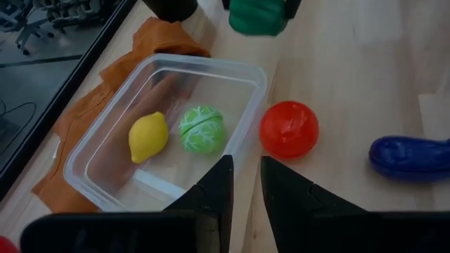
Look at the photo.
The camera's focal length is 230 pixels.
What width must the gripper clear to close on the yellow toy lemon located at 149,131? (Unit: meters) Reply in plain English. From the image, the width of the yellow toy lemon located at 149,131 is estimated at 0.046 meters.
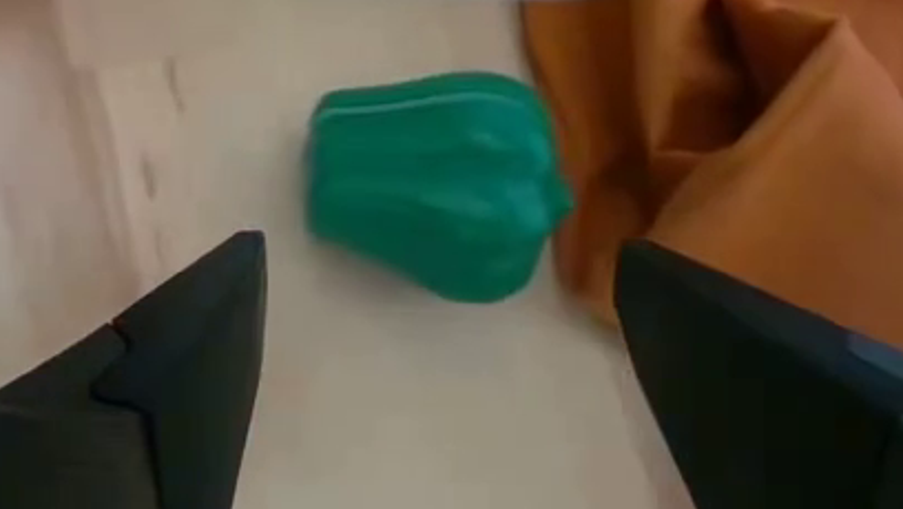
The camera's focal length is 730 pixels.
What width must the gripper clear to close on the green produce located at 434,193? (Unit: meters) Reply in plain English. From the image, the width of the green produce located at 434,193 is estimated at 0.053 meters.
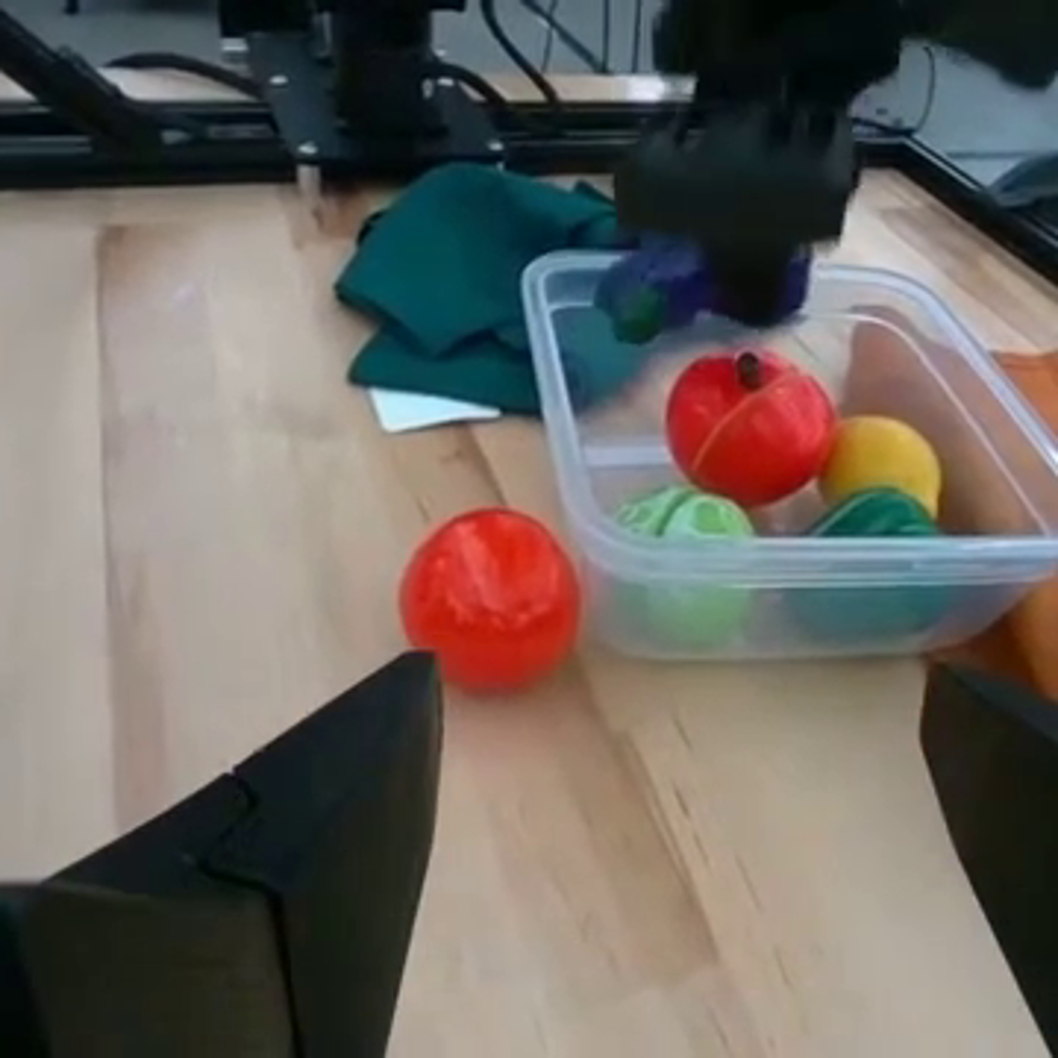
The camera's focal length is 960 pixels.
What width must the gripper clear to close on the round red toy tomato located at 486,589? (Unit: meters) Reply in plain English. From the image, the width of the round red toy tomato located at 486,589 is estimated at 0.051 meters.
